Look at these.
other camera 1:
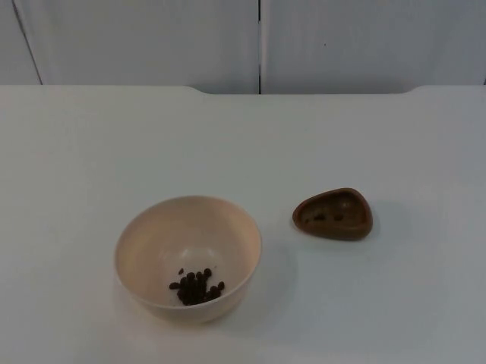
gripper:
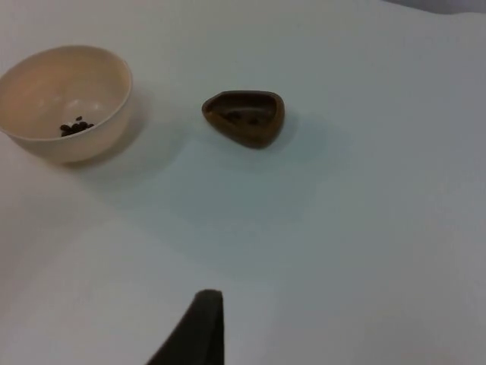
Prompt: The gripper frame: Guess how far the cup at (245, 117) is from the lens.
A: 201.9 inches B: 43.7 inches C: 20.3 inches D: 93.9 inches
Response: C

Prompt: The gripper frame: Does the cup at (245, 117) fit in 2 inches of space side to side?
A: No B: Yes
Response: A

